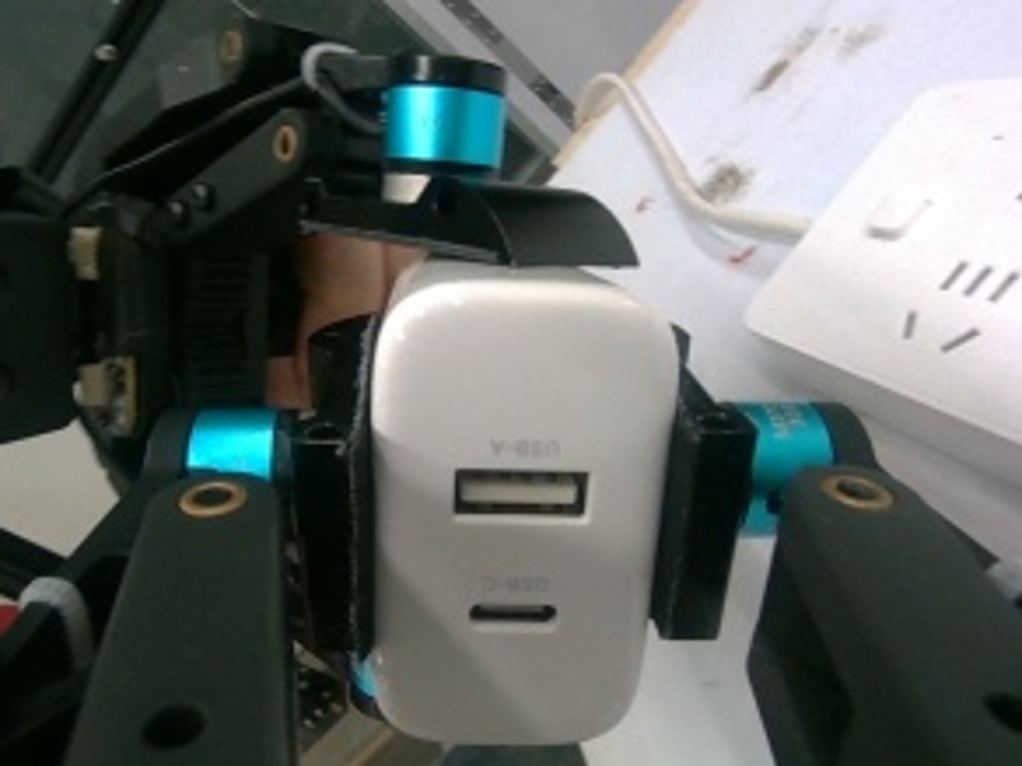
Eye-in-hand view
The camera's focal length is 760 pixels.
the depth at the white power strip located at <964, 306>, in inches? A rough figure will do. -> 7in
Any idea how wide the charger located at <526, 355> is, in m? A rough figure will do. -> 0.03m
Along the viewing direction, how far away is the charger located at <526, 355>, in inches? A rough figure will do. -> 3in
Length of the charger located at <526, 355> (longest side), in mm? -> 60mm
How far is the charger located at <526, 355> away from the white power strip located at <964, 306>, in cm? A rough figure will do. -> 14cm
